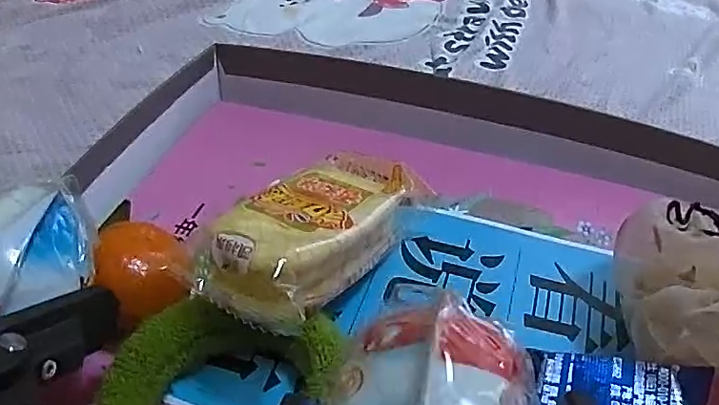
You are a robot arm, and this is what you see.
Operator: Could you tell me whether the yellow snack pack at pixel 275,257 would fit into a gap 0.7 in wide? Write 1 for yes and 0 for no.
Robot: 0
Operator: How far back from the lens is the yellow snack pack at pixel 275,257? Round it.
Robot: Approximately 15 cm
